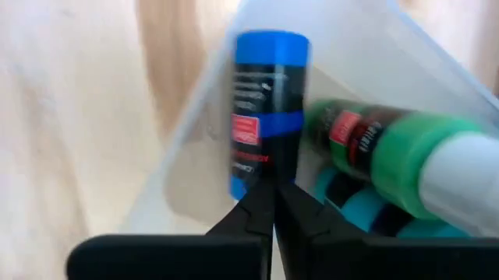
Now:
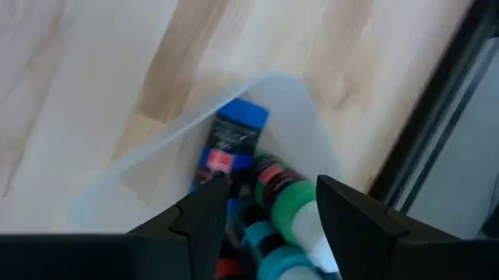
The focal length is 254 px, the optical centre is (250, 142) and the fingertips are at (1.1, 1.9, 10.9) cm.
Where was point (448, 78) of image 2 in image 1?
out of view
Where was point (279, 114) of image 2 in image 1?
[323, 40]
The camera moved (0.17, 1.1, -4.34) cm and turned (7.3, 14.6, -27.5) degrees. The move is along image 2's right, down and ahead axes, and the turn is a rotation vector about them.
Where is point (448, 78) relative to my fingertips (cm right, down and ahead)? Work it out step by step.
Same point in image 1: out of view, so can't triangulate
Depth by eye ≈ 22.9 cm
Right of the camera ≈ 18.1 cm
Down from the camera ≈ -5.8 cm
Offset = (right, down, depth) − fingertips = (18.1, -5.8, 22.9) − (1.1, 1.9, 10.9) = (17.0, -7.7, 12.0) cm
Would the fingertips close on that exact spot? no
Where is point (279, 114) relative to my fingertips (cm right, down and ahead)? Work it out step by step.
Same point in image 1: (323, 40)
Lens distortion: small
Corrected for the turn = (323, 40) rotated by (-7.3, -14.6, 27.5) degrees = (285, 106)
Disparity in y = 106 − 114 = -8 px, too small to triangulate
Depth by eye ≈ 19.4 cm
Right of the camera = (x − centre x) × depth ÷ focal length = (279 − 250) × 19.4 ÷ 254 = 2.2 cm
Down from the camera = (y − centre y) × depth ÷ focal length = (114 − 142) × 19.4 ÷ 254 = -2.1 cm
Offset = (right, down, depth) − fingertips = (2.2, -2.1, 19.4) − (1.1, 1.9, 10.9) = (1.1, -4.0, 8.5) cm
Would the fingertips close on that exact spot? no
